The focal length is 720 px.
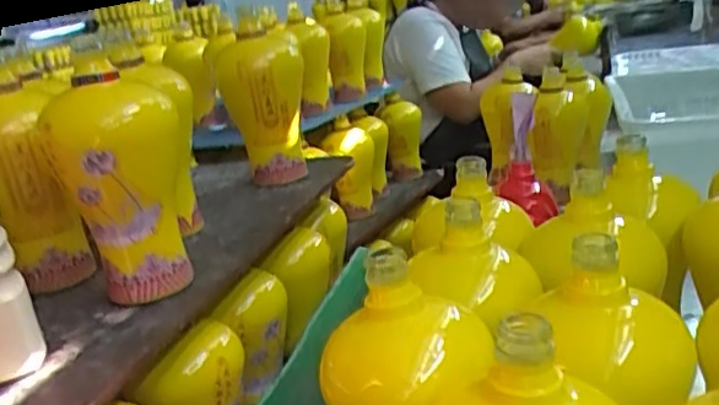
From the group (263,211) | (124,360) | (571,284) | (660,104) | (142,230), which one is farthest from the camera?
(660,104)

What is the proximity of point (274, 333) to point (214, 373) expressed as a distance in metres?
0.121

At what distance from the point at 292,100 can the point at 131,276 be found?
0.986 ft

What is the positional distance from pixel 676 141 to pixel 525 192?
0.262 metres

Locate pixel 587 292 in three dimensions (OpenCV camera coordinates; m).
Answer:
(0.133, 0.053, 0.423)

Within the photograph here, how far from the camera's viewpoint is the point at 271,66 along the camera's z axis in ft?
2.453

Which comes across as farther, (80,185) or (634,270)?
(634,270)

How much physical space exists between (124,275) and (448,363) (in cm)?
27.5

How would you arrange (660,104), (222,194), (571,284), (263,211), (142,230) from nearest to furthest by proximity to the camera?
1. (571,284)
2. (142,230)
3. (263,211)
4. (222,194)
5. (660,104)

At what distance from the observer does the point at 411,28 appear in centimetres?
130.9

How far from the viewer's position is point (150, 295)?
569 millimetres

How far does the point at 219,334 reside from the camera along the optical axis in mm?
636

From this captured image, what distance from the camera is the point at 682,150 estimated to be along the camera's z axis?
955 millimetres

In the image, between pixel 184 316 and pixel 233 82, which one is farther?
pixel 233 82

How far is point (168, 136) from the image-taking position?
54.9 centimetres

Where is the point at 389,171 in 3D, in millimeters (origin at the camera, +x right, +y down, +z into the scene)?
(62, -64, 1479)

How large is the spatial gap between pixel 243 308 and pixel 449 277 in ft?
0.881

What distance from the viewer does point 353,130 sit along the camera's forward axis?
1.203m

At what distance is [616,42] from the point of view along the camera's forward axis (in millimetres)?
1337

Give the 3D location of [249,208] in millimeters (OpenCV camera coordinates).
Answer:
(-118, 6, 774)

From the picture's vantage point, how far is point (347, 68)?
126.1 cm

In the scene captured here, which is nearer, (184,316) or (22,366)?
(22,366)

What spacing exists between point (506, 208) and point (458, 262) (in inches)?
5.10
